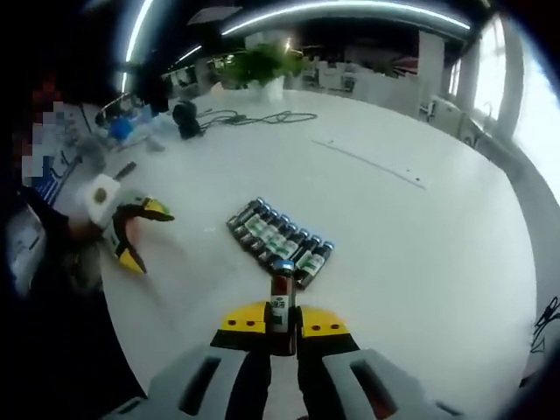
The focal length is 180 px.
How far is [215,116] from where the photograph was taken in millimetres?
689

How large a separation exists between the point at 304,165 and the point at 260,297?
0.269 m

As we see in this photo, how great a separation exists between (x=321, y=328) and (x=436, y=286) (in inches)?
8.26

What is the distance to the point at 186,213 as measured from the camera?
29.5cm

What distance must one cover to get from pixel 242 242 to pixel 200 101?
52.74 inches

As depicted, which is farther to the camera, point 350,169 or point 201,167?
point 201,167

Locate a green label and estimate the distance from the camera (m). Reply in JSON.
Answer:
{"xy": [281, 302], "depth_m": 0.105}

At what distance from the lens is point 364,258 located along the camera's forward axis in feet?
0.729

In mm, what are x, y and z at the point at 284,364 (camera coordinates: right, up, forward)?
(-5, -151, 143)

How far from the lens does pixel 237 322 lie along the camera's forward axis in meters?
0.076

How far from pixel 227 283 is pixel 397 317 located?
0.209 meters

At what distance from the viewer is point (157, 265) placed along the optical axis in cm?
22.4

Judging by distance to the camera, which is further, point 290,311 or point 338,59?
point 338,59

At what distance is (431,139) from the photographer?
1.612 ft

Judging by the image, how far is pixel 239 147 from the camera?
0.451 meters

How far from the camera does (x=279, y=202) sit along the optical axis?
0.985ft

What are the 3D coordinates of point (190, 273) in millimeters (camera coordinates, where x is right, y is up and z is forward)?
(-136, -80, 218)

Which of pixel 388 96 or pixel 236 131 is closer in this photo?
pixel 236 131
